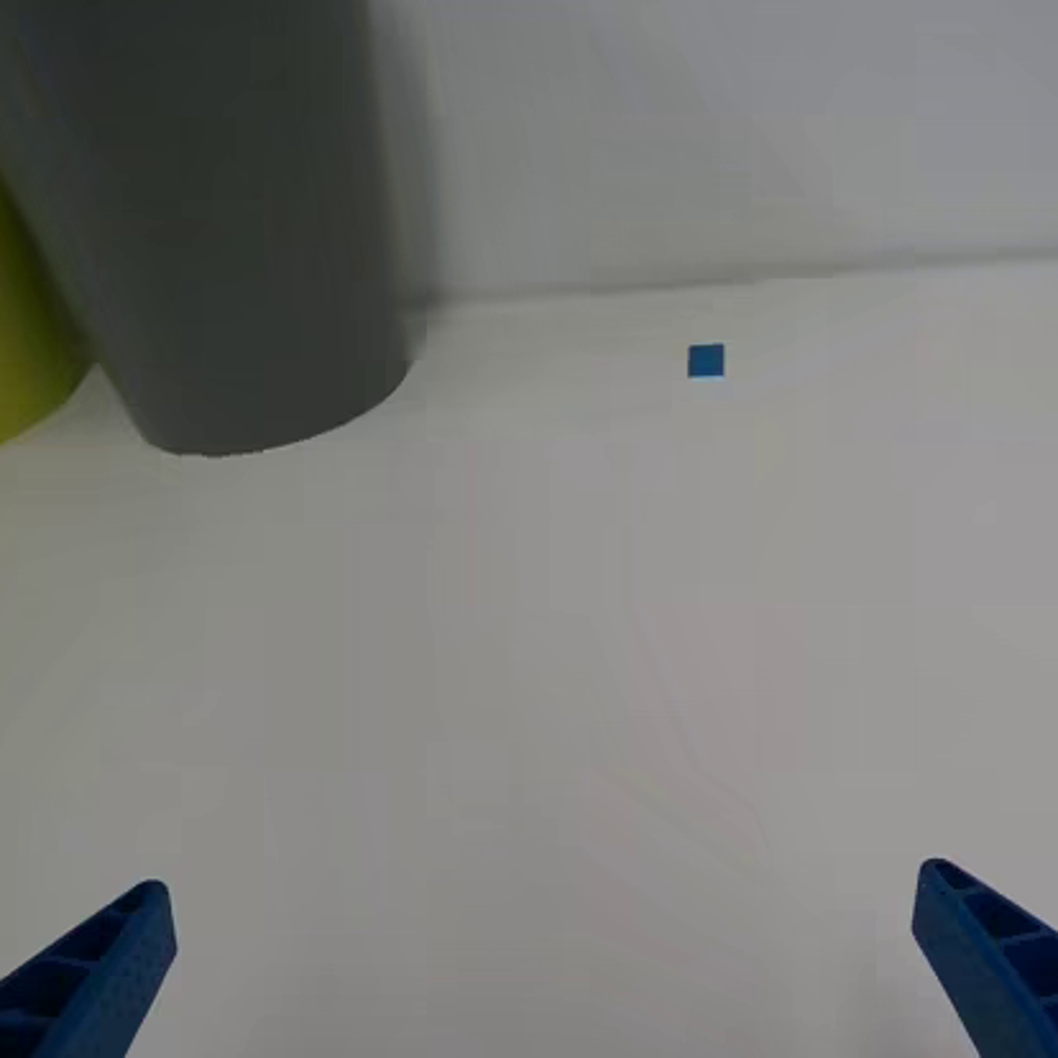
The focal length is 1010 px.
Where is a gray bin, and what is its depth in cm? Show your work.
Pixel: (203, 152)
Edges: (25, 213), (378, 154)
Span in pixels = √((378 − 25)² + (213 − 154)²) = 358 px
Real span ≈ 15.9 cm
Distance from the camera = focal length × real span ÷ span in pixels = 1010 × 15.9 ÷ 358 = 44.9 cm
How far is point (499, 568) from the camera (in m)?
0.399
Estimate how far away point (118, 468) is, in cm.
50.7
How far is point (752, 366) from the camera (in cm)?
51.2
